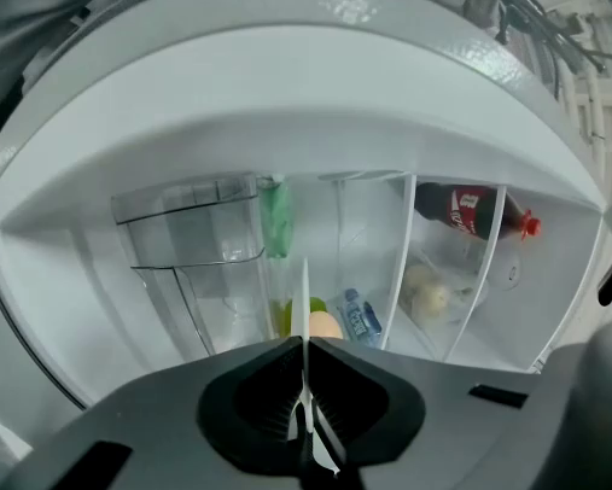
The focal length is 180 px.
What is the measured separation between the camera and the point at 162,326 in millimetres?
176

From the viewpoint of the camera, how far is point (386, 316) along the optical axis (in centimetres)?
25.1

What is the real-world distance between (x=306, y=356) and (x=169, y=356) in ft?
0.691

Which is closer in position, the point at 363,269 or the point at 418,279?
the point at 418,279

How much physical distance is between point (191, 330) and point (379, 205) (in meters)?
0.492

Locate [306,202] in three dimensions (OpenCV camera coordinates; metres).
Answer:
(0.000, -0.108, 0.452)

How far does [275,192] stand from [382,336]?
0.308 m

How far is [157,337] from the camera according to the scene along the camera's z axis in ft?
0.556

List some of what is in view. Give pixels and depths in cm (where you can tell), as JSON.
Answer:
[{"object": "red-capped cola bottle", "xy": [473, 211], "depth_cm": 26.7}, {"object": "egg", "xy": [325, 324]}, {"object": "plate", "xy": [304, 301]}]

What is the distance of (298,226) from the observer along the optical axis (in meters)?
0.471

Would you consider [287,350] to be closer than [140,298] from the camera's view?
Yes

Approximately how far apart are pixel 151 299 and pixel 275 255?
0.771ft

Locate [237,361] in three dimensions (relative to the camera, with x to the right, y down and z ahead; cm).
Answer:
(-3.2, 5.5, 7.4)

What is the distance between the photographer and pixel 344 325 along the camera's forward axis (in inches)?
18.78

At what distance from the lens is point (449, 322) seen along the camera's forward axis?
40.9 centimetres

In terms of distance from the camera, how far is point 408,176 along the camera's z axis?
18.0 centimetres

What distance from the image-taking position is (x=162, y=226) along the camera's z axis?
133mm

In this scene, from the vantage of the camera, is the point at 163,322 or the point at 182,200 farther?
the point at 163,322
